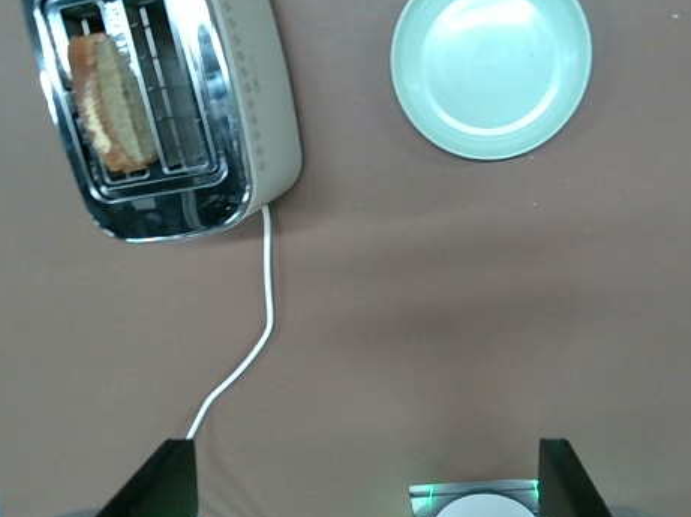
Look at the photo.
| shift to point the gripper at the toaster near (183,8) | 159 mm left, 207 mm up |
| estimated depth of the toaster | 437 mm |
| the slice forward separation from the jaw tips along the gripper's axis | 276 mm |
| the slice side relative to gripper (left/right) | left |
